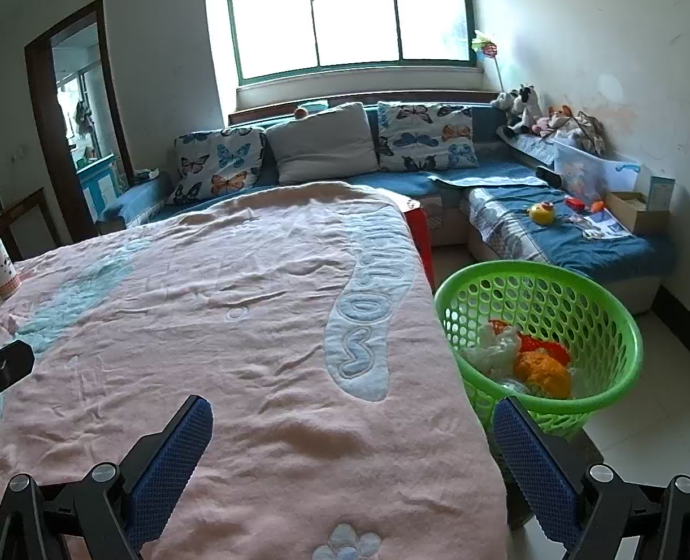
Looking at this photo, what's the depth of the green plastic basket at column 598, row 298 in metres? A rough figure will do. Just the number.
Answer: 0.39
Which is nearest the camera out of the spot at pixel column 441, row 161 and the spot at pixel column 465, row 17?
Answer: spot at pixel column 441, row 161
Checking: how far is the spot at pixel column 308, row 78 from my camera right now in metres? A rough figure will do. Just the number.
Answer: 2.46
